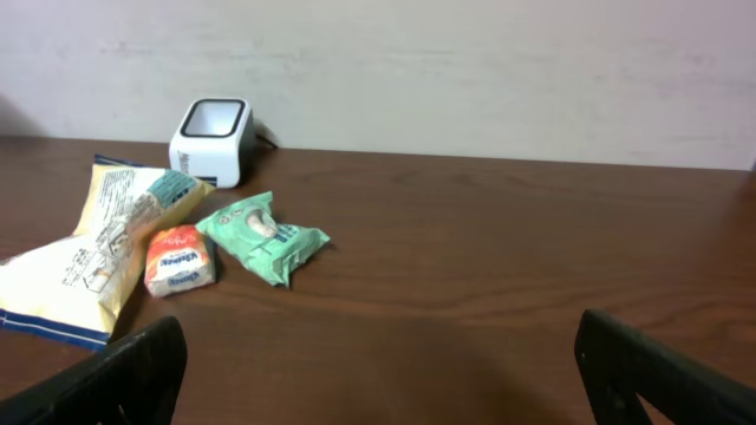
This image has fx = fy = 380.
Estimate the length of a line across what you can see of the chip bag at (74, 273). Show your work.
Real span ≈ 18.4 cm
Edge pixels: (33, 333), (147, 168)
Span in the image = sqrt((147 - 33)^2 + (333 - 168)^2) = 201 px
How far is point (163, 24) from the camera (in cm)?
53.5
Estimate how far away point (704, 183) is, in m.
0.545
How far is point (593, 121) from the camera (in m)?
0.561
